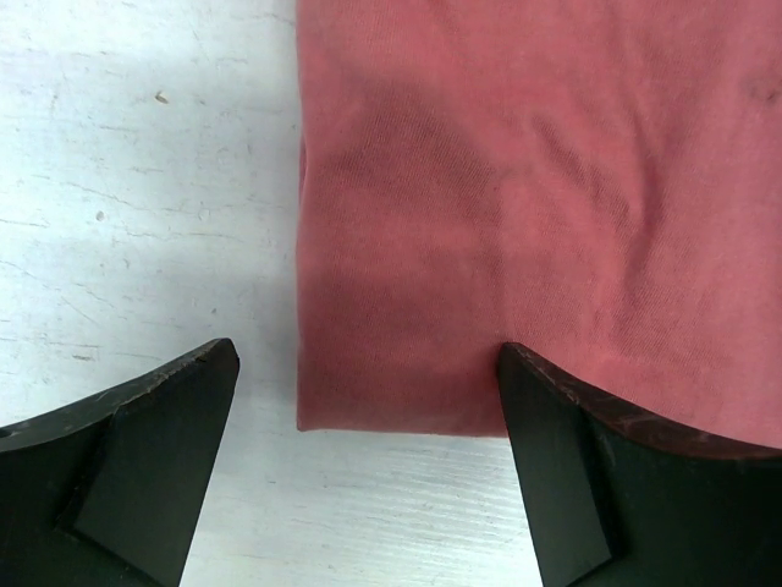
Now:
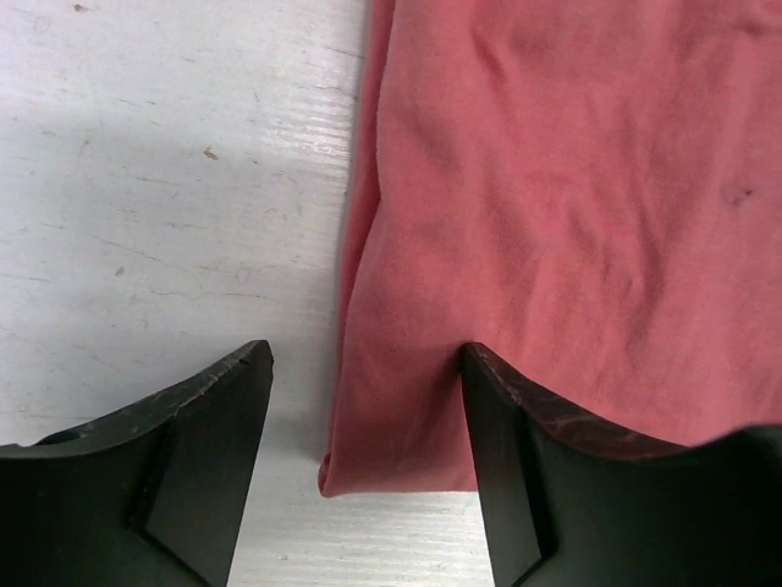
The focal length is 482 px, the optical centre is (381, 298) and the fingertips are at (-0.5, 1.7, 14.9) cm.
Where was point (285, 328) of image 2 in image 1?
[249, 266]
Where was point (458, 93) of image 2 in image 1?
[383, 9]
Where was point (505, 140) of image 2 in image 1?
[446, 53]
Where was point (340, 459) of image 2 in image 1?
[312, 403]
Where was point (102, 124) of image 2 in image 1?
[65, 78]
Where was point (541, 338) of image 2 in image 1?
[525, 276]
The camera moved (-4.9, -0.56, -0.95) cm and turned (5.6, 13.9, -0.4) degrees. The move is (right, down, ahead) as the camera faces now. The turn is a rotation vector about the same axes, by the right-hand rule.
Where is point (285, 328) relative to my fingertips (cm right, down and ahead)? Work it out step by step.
Same point in image 1: (249, 266)
Lens distortion: small
With the camera's turn undone = (249, 266) rotated by (-5.6, -13.9, 0.4) degrees = (112, 311)
Shift in x = 112 − 285 = -173 px
Pixels from centre = 112 − 381 = -269 px
Depth = (focal length × move right − pixels from centre × move ahead) / shift = (482 × (-4.9) − (-269) × (-0.95)) / (-173) = (-2361.8 − 255.55) / (-173) = -2617.35 / (-173) = 15.1 cm
Right of the camera = (x − centre x) × depth / focal length = (285 − 381) × 15.1 / 482 = -3.0 cm
Down from the camera = (y − centre y) × depth / focal length = (328 − 298) × 15.1 / 482 = 0.9 cm
Offset = (right, down, depth) − fingertips = (-3.0, 0.9, 15.1) − (-0.5, 1.7, 14.9) = (-2.5, -0.8, 0.2) cm
Is that point where the fingertips would close? maybe
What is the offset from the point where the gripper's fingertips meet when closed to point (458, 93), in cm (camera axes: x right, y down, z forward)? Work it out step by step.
Same point in image 1: (383, 9)
Lens distortion: small
With the camera's turn undone = (383, 9) rotated by (-5.6, -13.9, 0.4) degrees = (269, 63)
Shift in x = 269 − 458 = -189 px
Pixels from centre = 269 − 381 = -112 px
Depth = (focal length × move right − pixels from centre × move ahead) / shift = (482 × (-4.9) − (-112) × (-0.95)) / (-189) = (-2361.8 − 106.4) / (-189) = -2468.2 / (-189) = 13.1 cm
Right of the camera = (x − centre x) × depth / focal length = (458 − 381) × 13.1 / 482 = 2.1 cm
Down from the camera = (y − centre y) × depth / focal length = (93 − 298) × 13.1 / 482 = -5.6 cm
Offset = (right, down, depth) − fingertips = (2.1, -5.6, 13.1) − (-0.5, 1.7, 14.9) = (2.6, -7.3, -1.8) cm
Is that point where the fingertips would close? no
